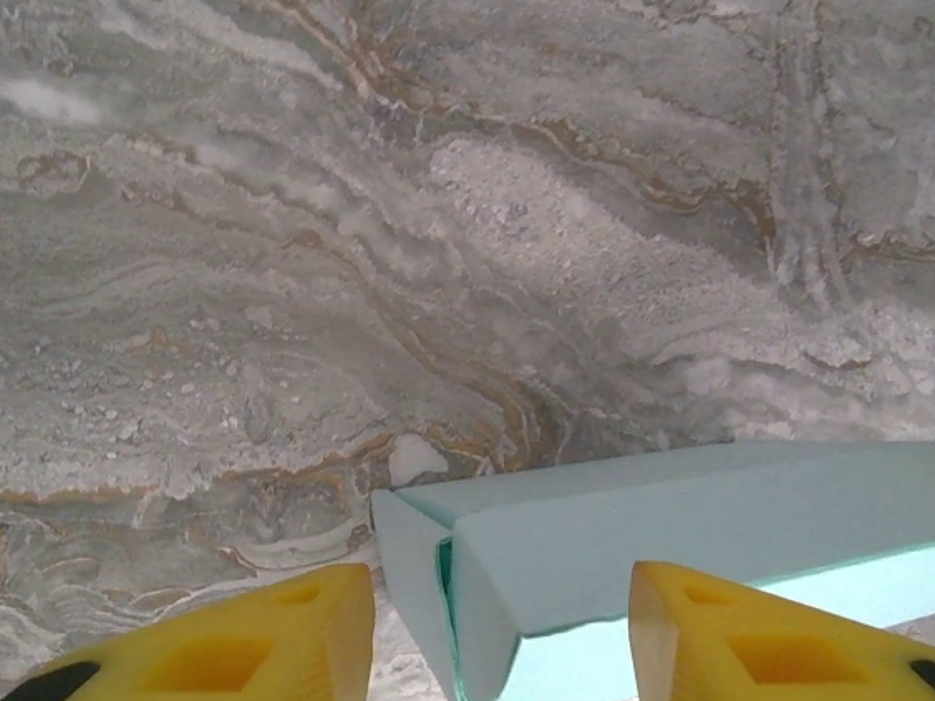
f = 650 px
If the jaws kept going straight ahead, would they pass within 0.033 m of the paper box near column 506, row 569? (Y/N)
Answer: Y
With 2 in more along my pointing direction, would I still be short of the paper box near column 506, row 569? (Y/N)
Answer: N
